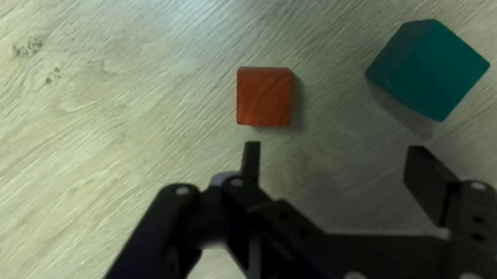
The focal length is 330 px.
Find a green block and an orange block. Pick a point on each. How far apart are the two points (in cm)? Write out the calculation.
Green block: pixel (432, 72), depth ≈ 21.3 cm
Orange block: pixel (265, 97), depth ≈ 22.6 cm
Gap in the image plane ≈ 10.9 cm
Depth gap = 22.6 - 21.3 = 1.3 cm
Straight-line distance = √(gap in the image plane² + depth gap²) = √(10.9² + 1.3²) = 11.0 cm
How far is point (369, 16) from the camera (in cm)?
25.0
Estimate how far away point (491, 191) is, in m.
0.12
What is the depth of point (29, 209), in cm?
28.3
